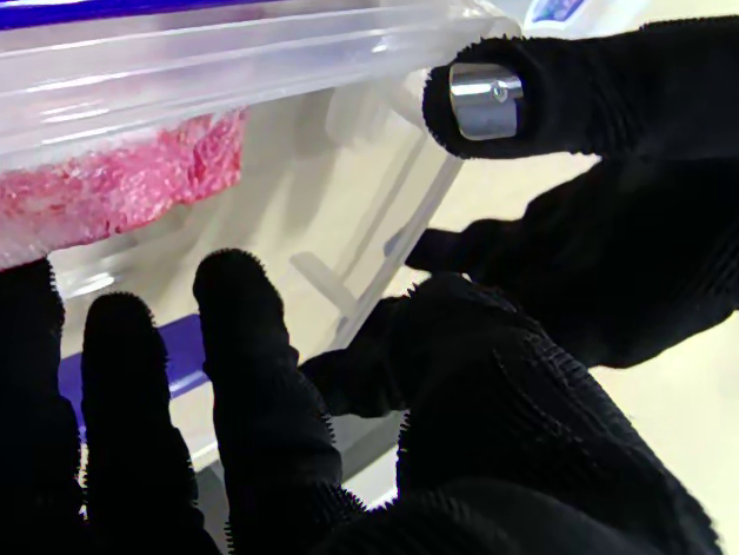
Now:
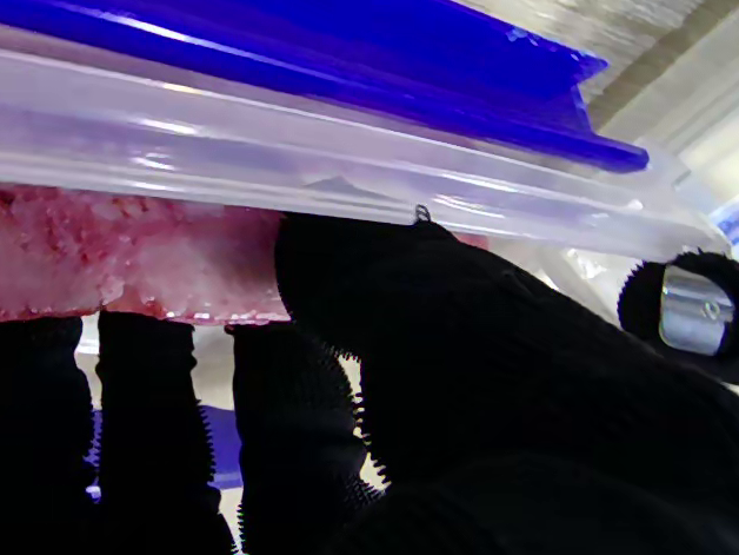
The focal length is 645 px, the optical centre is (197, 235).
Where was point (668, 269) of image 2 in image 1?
[452, 68]
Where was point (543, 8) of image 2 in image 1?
out of view
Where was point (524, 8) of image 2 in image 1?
out of view
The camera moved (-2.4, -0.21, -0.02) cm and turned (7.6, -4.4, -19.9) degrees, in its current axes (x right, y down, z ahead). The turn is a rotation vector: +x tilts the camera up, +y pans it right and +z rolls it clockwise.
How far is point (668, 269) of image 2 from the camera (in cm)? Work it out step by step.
In image 1: (452, 68)
Lens distortion: small
With the camera's turn undone = (452, 68) rotated by (-7.6, 4.4, 19.9) degrees = (534, 257)
Disparity in x = 534 − 668 = -134 px
Pixels from centre = 534 − 197 = 337 px
Depth = (focal length × move right − pixels from centre × move ahead) / disparity = (645 × (-2.4) − 337 × (-0.02)) / (-134) = (-1548 − (-6.74)) / (-134) = -1541.26 / (-134) = 11.5 cm
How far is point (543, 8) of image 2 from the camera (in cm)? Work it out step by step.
In image 1: out of view, so can't triangulate
Estimated depth ≈ 15.7 cm
